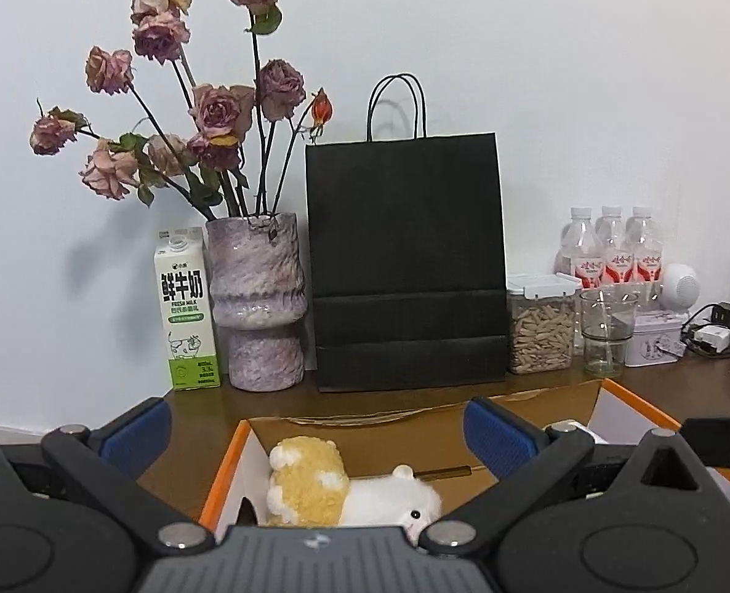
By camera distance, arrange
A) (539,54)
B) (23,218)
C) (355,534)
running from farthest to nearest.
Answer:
(23,218)
(539,54)
(355,534)

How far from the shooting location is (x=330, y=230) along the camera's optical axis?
0.59 meters

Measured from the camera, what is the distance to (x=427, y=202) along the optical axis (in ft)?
1.90

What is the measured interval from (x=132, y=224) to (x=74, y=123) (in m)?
0.23

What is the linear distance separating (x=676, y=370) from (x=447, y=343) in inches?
13.89

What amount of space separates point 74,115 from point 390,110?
0.46 m

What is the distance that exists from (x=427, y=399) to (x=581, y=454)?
50.2 centimetres

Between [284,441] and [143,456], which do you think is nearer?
[143,456]

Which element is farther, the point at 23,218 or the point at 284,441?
the point at 23,218

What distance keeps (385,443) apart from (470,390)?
0.24m

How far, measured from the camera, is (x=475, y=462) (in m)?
0.39

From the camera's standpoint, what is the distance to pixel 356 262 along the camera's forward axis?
59.6 cm

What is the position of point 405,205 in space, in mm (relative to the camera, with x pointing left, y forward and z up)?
(-54, 583, 117)

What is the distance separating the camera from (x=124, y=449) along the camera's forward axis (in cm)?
10.6

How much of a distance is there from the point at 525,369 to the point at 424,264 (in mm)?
211

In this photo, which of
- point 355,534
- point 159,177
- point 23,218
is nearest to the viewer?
point 355,534

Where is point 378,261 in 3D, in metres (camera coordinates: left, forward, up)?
(-0.018, 0.595, 0.046)

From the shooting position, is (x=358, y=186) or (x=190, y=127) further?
(x=190, y=127)

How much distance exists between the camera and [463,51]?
64.0 centimetres

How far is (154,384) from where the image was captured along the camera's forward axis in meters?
0.75

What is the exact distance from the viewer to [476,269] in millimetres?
587

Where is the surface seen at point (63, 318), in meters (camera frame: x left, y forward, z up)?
(0.564, 0.732, -0.045)

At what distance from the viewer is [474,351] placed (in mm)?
603
